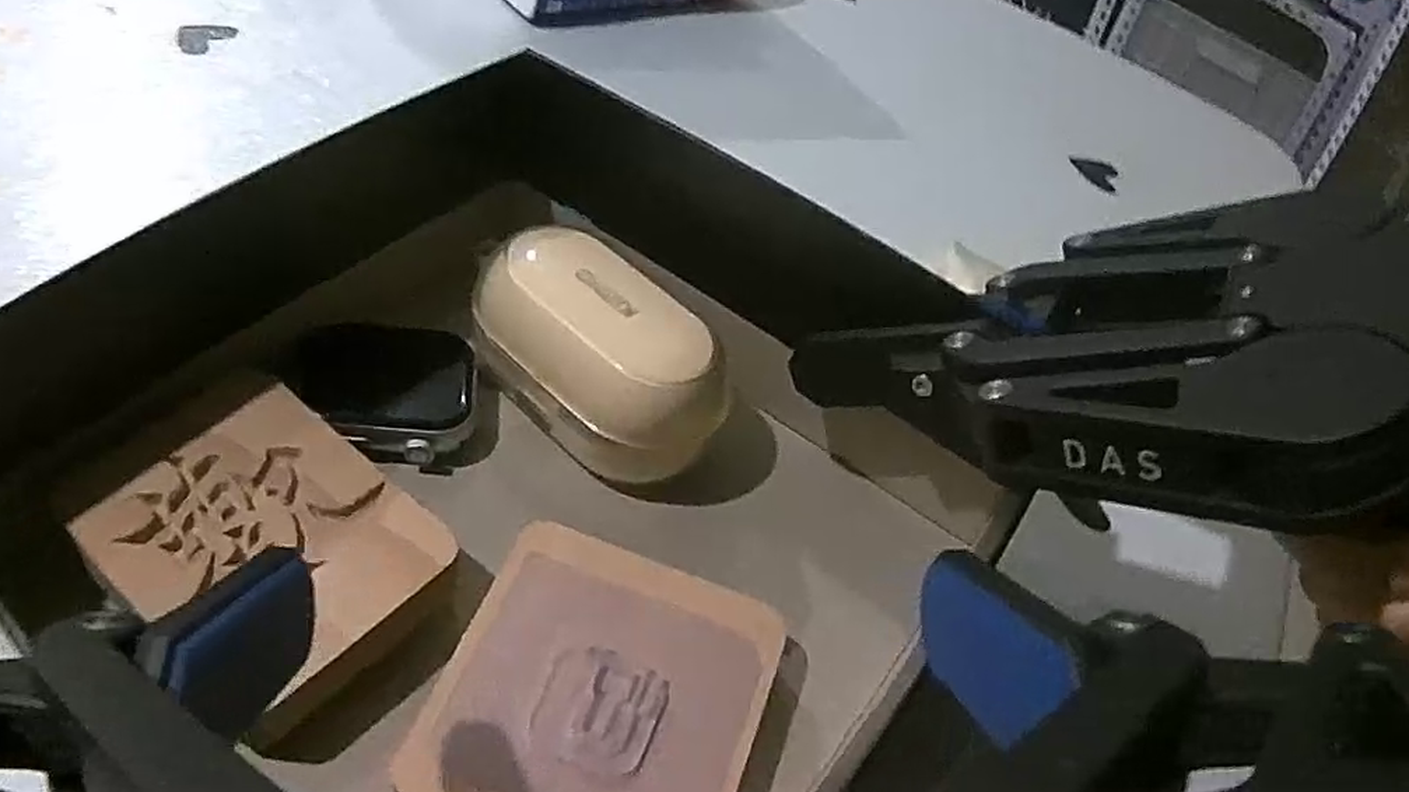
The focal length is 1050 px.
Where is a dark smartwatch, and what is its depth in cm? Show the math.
Pixel: (388, 392)
Opposite edges: (288, 385), (479, 401)
Span in pixels = √((479 − 288)² + (401 − 385)²) = 192 px
Actual span ≈ 4.8 cm
Distance from the camera = focal length × actual span / span in pixels = 1050 × 4.8 / 192 = 26.2 cm
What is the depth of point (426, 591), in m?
0.21
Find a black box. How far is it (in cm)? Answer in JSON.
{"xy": [172, 263], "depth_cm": 21.5}
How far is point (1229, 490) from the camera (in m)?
0.15
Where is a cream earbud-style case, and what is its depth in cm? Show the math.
Pixel: (600, 370)
Opposite edges: (489, 256), (708, 451)
Span in pixels = √((708 − 489)² + (451 − 256)²) = 293 px
Actual span ≈ 7.3 cm
Distance from the camera = focal length × actual span / span in pixels = 1050 × 7.3 / 293 = 26.2 cm
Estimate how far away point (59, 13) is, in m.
0.39
